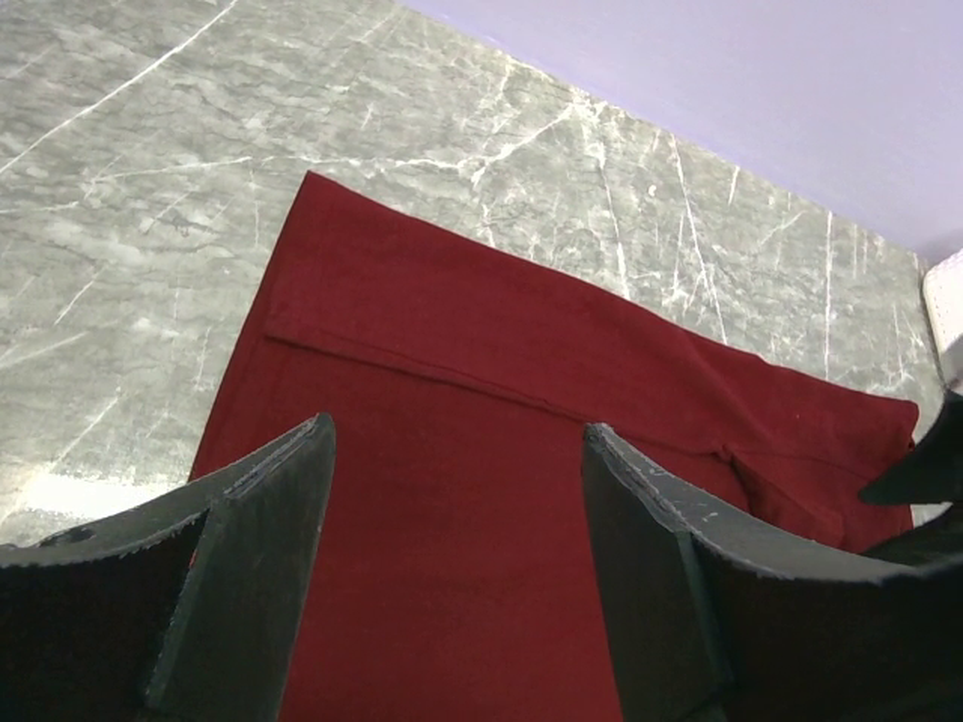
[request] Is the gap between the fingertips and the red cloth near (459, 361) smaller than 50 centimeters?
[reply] Yes.
